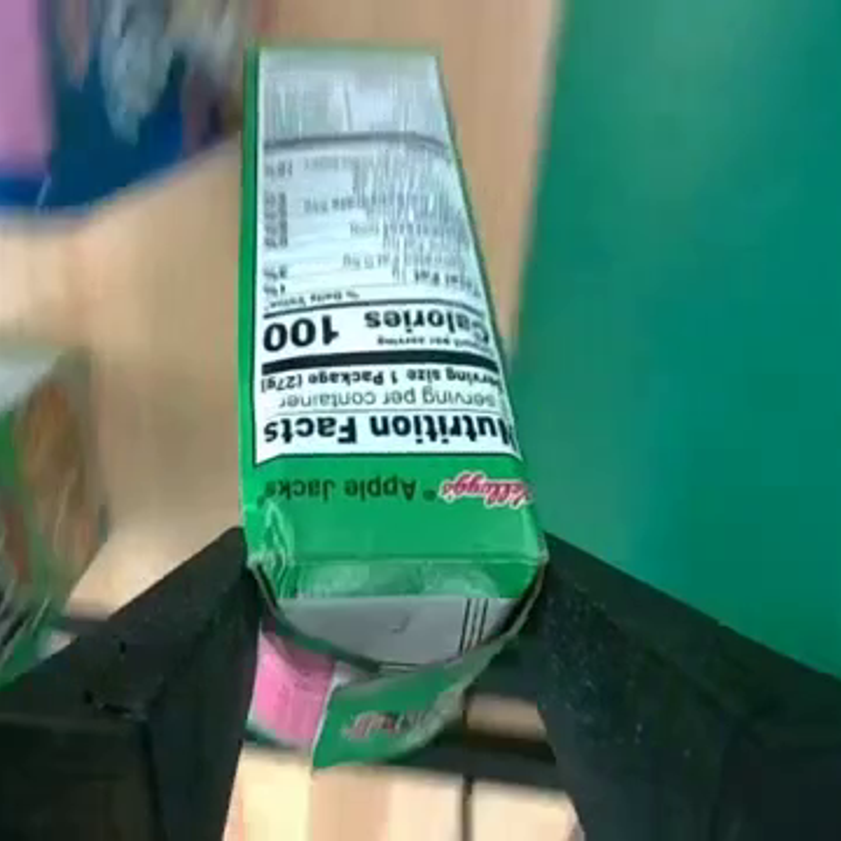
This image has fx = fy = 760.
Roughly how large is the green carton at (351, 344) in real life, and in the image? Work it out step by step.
True span ≈ 12.4 cm
Edges: (286, 48), (434, 721)
Apparent span = √((434 - 286)² + (721 - 48)²) = 689 px
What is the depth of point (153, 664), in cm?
6.6
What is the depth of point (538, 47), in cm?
18.2
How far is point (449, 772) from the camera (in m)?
0.329
